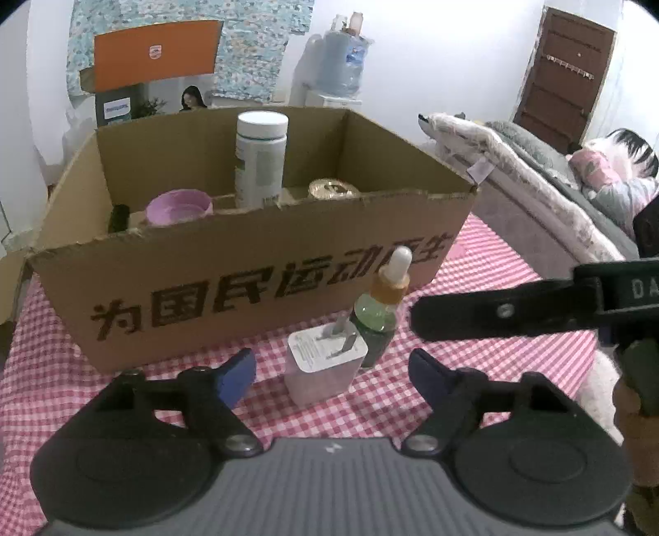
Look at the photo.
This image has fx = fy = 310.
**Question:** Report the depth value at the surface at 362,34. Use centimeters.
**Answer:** ~140 centimeters

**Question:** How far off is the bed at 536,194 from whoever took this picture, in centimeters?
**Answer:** ~53 centimeters

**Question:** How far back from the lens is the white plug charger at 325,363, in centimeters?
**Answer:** ~16 centimeters

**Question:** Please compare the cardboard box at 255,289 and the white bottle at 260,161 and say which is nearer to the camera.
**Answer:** The cardboard box

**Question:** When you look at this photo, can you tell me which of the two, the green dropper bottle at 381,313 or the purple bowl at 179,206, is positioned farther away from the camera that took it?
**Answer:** The purple bowl

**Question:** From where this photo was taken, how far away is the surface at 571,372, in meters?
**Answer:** ~0.24 meters

